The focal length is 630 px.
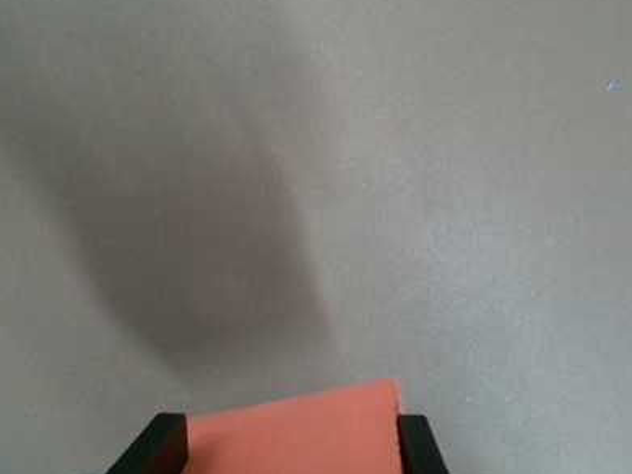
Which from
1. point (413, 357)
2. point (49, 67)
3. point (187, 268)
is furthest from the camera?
point (413, 357)

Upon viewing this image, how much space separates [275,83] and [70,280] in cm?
10.4

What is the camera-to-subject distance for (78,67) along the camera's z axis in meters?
0.21

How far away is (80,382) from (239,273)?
7.7 cm

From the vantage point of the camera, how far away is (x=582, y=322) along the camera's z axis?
0.831ft

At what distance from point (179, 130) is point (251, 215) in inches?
1.54

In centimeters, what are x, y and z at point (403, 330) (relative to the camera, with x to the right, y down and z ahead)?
(3.5, 3.7, 24.9)

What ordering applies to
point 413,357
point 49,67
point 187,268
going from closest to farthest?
1. point 49,67
2. point 187,268
3. point 413,357

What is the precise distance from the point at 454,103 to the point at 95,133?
0.13 metres

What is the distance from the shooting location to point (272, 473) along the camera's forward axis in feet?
0.46

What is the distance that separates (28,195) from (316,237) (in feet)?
0.34

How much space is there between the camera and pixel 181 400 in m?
0.25

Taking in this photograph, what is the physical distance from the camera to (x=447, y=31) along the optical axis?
215 mm

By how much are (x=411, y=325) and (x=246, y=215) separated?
7.9 centimetres

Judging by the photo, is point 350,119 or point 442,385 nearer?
point 350,119

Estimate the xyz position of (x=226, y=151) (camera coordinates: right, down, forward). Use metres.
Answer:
(-0.032, -0.030, 0.223)

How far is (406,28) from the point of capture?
214 millimetres

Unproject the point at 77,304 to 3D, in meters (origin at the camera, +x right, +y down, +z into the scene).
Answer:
(-0.089, 0.025, 0.237)

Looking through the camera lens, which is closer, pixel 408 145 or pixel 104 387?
pixel 408 145

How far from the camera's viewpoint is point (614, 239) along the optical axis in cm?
24.2

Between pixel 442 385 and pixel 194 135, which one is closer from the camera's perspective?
pixel 194 135

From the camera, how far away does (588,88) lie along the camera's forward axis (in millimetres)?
223

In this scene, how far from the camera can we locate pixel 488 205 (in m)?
0.24
